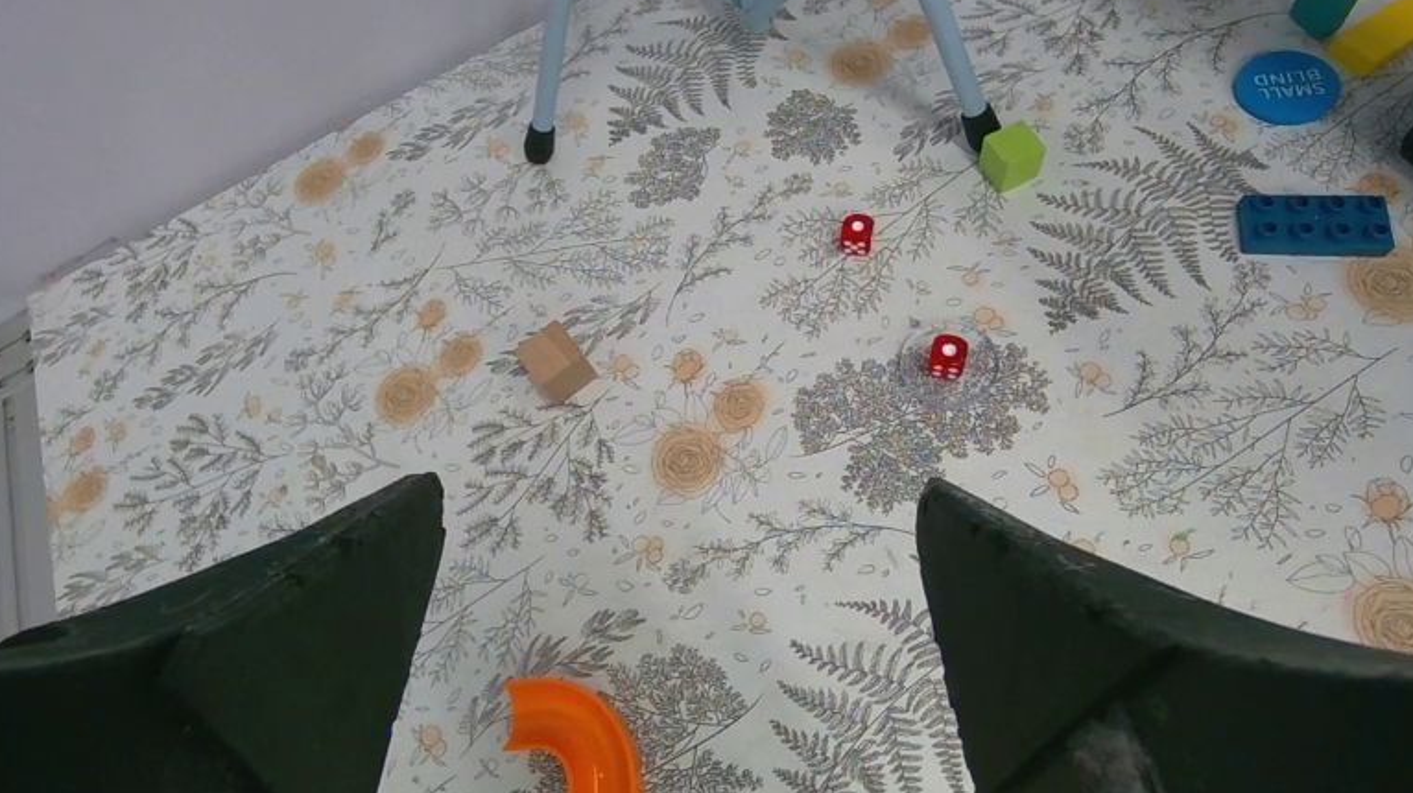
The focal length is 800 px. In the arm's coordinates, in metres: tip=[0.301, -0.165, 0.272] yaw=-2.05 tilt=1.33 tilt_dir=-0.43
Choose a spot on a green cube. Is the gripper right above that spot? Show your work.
Green cube: pixel (1015, 148)
Going straight down, the gripper lands at: (783, 664)
Error right in the image ≈ 0.145 m
Error up in the image ≈ 0.266 m
Image right, in the arm's axes = (cos(yaw), sin(yaw)) = (cos(-2.05), sin(-2.05)) = (-0.461, -0.887)
Image up, in the arm's axes = (-sin(yaw), cos(yaw)) = (0.887, -0.461)
Move = error right · image right + error up · image up = 0.145 · (-0.461, -0.887) + 0.266 · (0.887, -0.461) = (0.169, -0.251) m
Target = tip + move = (0.301, -0.165) + (0.169, -0.251) = (0.470, -0.416) m
Length of the move = √(0.169² + (-0.251)²) = 0.303 m
Lined up (within 0.02 m)? 0.303 ≥ 0.02, so no
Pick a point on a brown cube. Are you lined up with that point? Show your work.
Brown cube: pixel (552, 360)
Going straight down, the gripper lands at: (783, 664)
Error right in the image ≈ -0.117 m
Error up in the image ≈ 0.158 m
Image right, in the arm's axes = (cos(yaw), sin(yaw)) = (cos(-2.05), sin(-2.05)) = (-0.461, -0.887)
Image up, in the arm's axes = (-sin(yaw), cos(yaw)) = (0.887, -0.461)
Move = error right · image right + error up · image up = -0.117 · (-0.461, -0.887) + 0.158 · (0.887, -0.461) = (0.194, 0.031) m
Target = tip + move = (0.301, -0.165) + (0.194, 0.031) = (0.495, -0.134) m
Length of the move = √(0.194² + 0.031²) = 0.196 m
Lined up (within 0.02 m)? 0.196 ≥ 0.02, so no
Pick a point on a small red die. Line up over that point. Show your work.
Small red die: pixel (949, 347)
Going straight down, the gripper lands at: (783, 664)
Error right in the image ≈ 0.093 m
Error up in the image ≈ 0.148 m
Image right, in the arm's axes = (cos(yaw), sin(yaw)) = (cos(-2.05), sin(-2.05)) = (-0.461, -0.887)
Image up, in the arm's axes = (-sin(yaw), cos(yaw)) = (0.887, -0.461)
Move = error right · image right + error up · image up = 0.093 · (-0.461, -0.887) + 0.148 · (0.887, -0.461) = (0.088, -0.151) m
Target = tip + move = (0.301, -0.165) + (0.088, -0.151) = (0.389, -0.316) m
Length of the move = √(0.088² + (-0.151)²) = 0.175 m
Lined up to begin with (within 0.02 m)? 0.175 ≥ 0.02, so no
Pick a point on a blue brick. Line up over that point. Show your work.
Blue brick: pixel (1292, 225)
Going straight down, the gripper lands at: (783, 664)
Error right in the image ≈ 0.274 m
Error up in the image ≈ 0.208 m
Image right, in the arm's axes = (cos(yaw), sin(yaw)) = (cos(-2.05), sin(-2.05)) = (-0.461, -0.887)
Image up, in the arm's axes = (-sin(yaw), cos(yaw)) = (0.887, -0.461)
Move = error right · image right + error up · image up = 0.274 · (-0.461, -0.887) + 0.208 · (0.887, -0.461) = (0.058, -0.339) m
Target = tip + move = (0.301, -0.165) + (0.058, -0.339) = (0.359, -0.504) m
Length of the move = √(0.058² + (-0.339)²) = 0.344 m
Lined up to begin with (within 0.02 m)? 0.344 ≥ 0.02, so no
